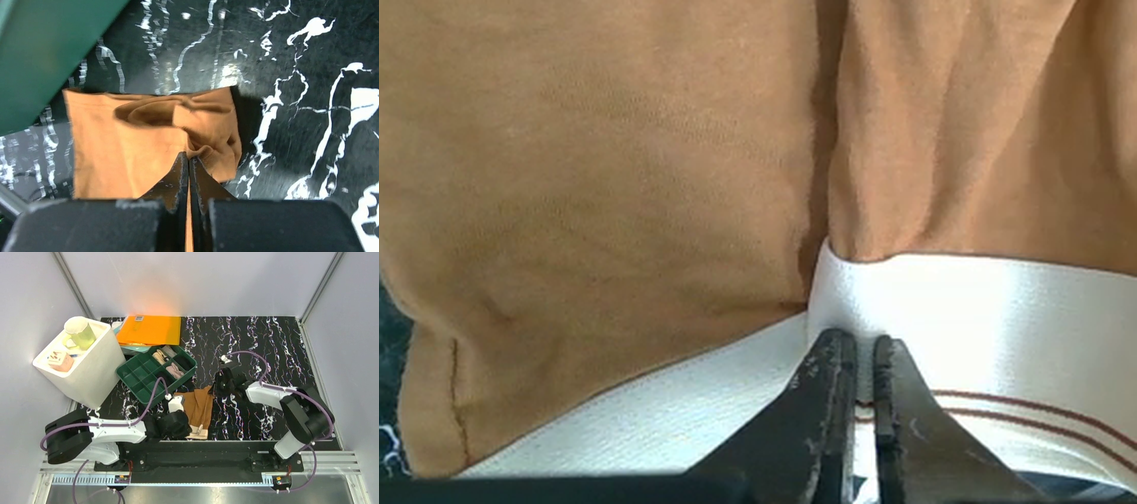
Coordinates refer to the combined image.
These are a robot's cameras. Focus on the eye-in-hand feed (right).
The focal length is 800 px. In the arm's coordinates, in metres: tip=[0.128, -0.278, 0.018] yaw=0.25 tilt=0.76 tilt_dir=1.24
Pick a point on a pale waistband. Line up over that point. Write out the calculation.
Pale waistband: at (1039, 351)
Where the gripper would land: (868, 359)
Error right in the image ≈ 0.038 m
Error up in the image ≈ -0.005 m
Image right, in the arm's axes = (cos(yaw), sin(yaw)) = (cos(0.25), sin(0.25)) = (0.969, 0.247)
Image up, in the arm's axes = (-sin(yaw), cos(yaw)) = (-0.247, 0.969)
Move = error right × image right + error up × image up = 0.038 × (0.969, 0.247) + (-0.005) × (-0.247, 0.969) = (0.038, 0.005) m
New position = tip + move = (0.128, -0.278) + (0.038, 0.005) = (0.166, -0.273) m
Distance to move = √(0.038² + 0.005²) = 0.038 m
Lined up to begin with (within 0.02 m)? 0.038 ≥ 0.02, so no
